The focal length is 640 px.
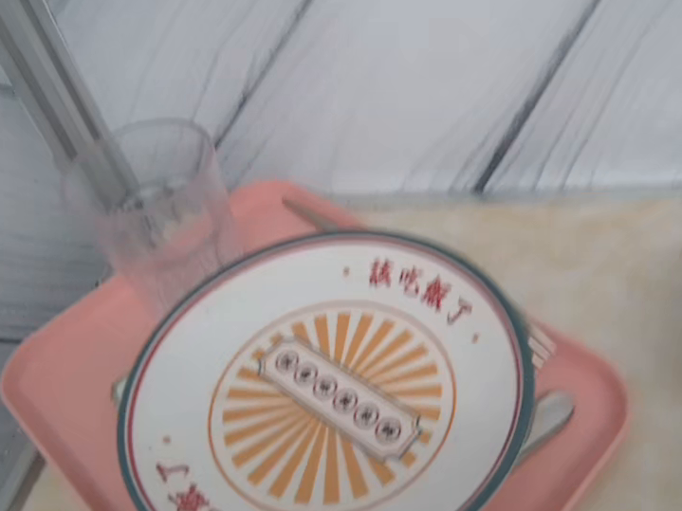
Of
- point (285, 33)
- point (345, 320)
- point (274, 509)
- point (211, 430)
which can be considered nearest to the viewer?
point (274, 509)

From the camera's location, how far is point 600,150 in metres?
0.418

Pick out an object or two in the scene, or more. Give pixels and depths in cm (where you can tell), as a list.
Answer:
- glass (156, 218)
- tray (59, 393): 36.2 cm
- plate (324, 404): 30.0 cm

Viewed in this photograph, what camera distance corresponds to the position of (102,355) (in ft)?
1.233

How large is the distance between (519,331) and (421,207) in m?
0.144

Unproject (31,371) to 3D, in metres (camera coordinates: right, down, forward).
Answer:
(-0.177, 0.065, 0.377)

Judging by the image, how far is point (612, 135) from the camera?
41.1cm

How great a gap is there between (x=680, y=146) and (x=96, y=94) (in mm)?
397

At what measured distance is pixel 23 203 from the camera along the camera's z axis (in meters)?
0.426

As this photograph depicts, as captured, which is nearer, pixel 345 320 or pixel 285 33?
pixel 345 320

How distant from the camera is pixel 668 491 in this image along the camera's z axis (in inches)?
10.20

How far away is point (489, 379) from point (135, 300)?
226mm

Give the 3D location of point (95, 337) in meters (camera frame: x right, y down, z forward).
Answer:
(-0.144, 0.047, 0.386)

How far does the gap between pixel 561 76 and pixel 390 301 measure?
0.599 feet

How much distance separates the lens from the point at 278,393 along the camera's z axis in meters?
0.307

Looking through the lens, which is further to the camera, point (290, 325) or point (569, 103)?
point (569, 103)

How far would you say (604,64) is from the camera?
390mm

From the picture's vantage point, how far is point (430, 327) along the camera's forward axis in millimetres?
314
